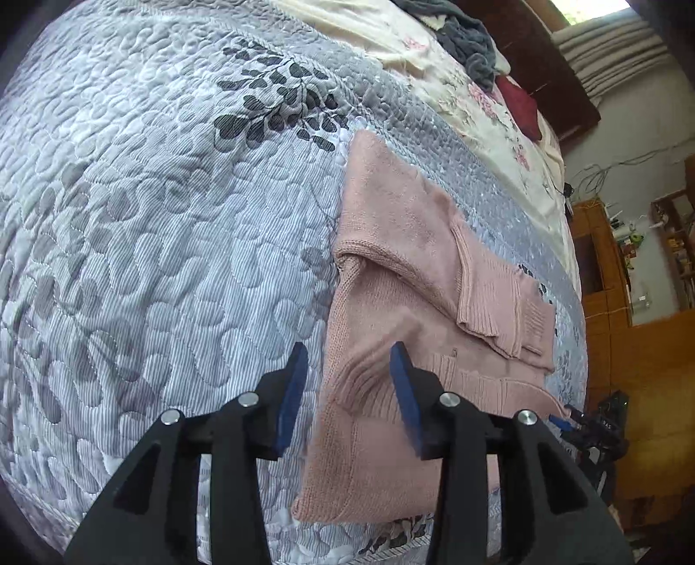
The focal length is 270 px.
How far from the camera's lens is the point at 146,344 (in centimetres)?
11.5

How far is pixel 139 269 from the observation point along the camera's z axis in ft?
0.396

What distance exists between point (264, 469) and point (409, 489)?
128mm

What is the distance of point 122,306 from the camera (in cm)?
10.8

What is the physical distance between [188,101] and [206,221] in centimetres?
12.3

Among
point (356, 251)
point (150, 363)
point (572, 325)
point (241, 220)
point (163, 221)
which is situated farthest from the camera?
point (572, 325)

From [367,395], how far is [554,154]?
1.598 m

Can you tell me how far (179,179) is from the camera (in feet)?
0.494

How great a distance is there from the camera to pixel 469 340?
0.976 ft

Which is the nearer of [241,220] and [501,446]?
[501,446]

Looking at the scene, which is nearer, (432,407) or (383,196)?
(432,407)

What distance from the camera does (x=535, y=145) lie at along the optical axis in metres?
0.968

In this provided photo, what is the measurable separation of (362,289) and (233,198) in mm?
126

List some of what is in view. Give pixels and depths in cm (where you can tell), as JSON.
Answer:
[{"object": "quilted bed", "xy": [152, 217], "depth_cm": 13.2}, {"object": "pink sweater", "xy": [391, 270]}]

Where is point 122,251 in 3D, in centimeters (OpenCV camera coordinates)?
(-13.4, -2.0, 11.5)

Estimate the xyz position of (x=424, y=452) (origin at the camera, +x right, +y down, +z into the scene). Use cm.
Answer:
(2.2, 4.8, 6.4)

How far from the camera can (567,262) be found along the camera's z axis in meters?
0.724

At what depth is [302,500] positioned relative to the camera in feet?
0.452
